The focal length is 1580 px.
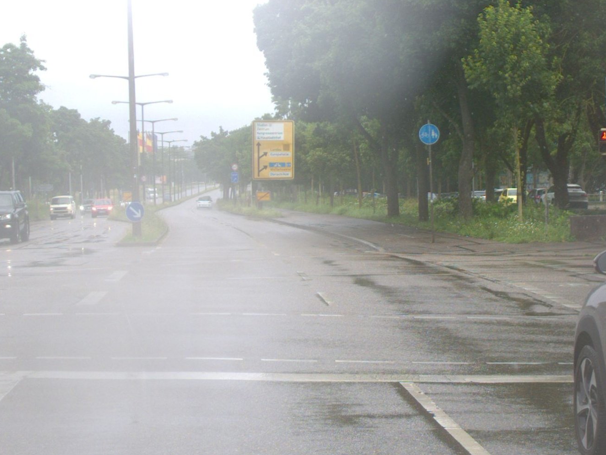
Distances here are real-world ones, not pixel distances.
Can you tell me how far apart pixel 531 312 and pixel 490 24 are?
31.7 metres

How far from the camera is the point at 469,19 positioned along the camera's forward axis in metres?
51.7

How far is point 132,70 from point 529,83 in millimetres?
11726

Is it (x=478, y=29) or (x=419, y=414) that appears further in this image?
(x=478, y=29)

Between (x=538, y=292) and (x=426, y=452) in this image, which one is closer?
(x=426, y=452)

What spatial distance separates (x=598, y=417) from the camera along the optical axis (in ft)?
29.9

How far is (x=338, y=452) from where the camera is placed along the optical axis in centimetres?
965

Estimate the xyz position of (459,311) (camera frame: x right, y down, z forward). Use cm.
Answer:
(204, 109, 2068)

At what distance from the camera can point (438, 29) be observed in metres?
52.6

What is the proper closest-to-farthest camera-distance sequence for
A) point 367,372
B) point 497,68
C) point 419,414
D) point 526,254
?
point 419,414 → point 367,372 → point 526,254 → point 497,68

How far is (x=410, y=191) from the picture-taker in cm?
7514

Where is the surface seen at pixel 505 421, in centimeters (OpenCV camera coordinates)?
(143, 135, 1121)

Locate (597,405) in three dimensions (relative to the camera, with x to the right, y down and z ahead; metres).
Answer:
(1.69, 1.02, 9.18)

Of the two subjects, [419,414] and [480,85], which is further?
[480,85]

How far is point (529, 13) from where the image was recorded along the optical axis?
5096cm

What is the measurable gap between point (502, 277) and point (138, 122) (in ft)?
72.6

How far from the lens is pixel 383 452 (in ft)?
31.3

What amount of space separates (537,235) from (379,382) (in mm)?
31579

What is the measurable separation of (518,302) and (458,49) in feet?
106

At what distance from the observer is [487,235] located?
162 ft

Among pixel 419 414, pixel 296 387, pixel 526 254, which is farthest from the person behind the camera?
pixel 526 254

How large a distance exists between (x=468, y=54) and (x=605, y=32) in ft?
14.6

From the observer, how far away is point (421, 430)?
1055cm
